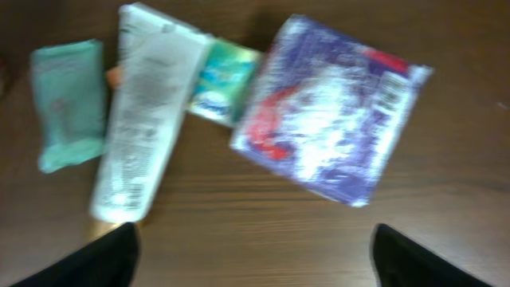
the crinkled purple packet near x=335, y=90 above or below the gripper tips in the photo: above
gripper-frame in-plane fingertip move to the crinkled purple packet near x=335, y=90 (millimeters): right: 64 / up: 24
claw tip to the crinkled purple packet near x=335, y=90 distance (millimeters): 146
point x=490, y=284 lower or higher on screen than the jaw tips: lower
